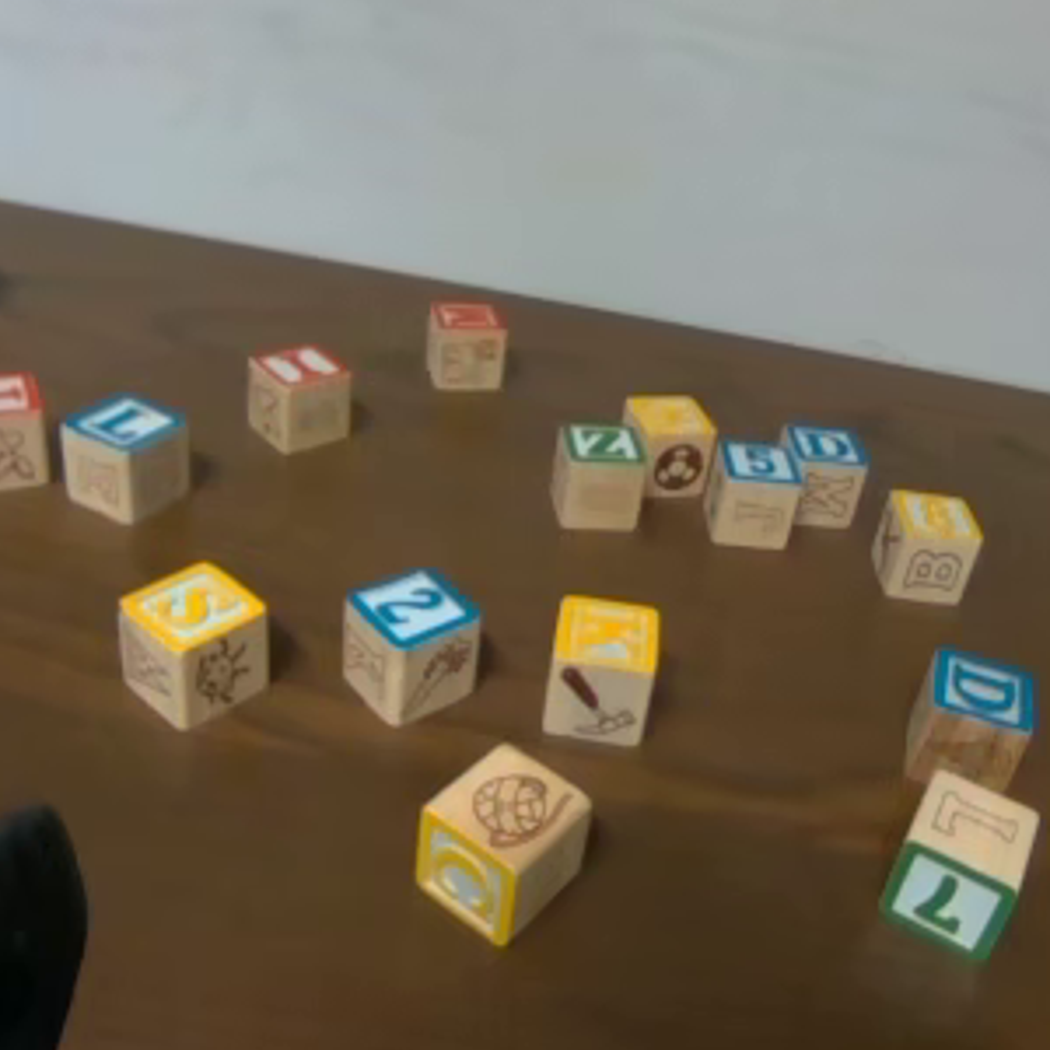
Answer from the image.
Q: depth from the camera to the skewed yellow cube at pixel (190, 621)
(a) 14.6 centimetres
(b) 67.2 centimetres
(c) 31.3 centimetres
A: (c)
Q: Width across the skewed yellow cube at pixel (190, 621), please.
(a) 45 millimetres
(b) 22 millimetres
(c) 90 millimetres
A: (a)
